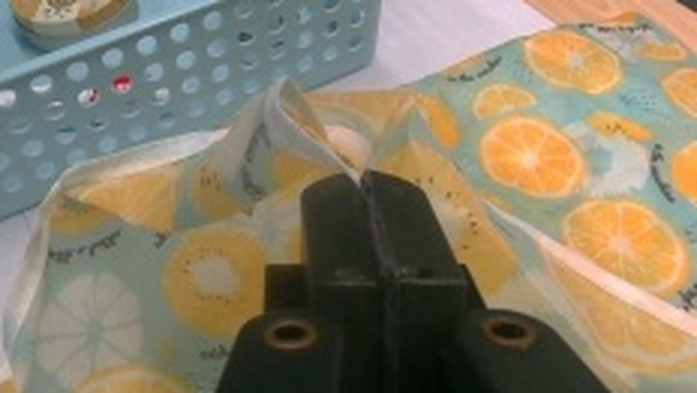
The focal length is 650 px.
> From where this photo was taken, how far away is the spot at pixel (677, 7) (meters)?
approximately 0.410m
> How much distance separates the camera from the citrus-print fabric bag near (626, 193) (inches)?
approximately 11.8in
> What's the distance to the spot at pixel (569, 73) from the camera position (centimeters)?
approximately 34.3cm
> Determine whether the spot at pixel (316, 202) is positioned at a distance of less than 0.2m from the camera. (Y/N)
Y
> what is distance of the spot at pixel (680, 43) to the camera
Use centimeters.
approximately 37.3cm
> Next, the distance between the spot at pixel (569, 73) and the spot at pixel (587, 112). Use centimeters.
approximately 2.7cm
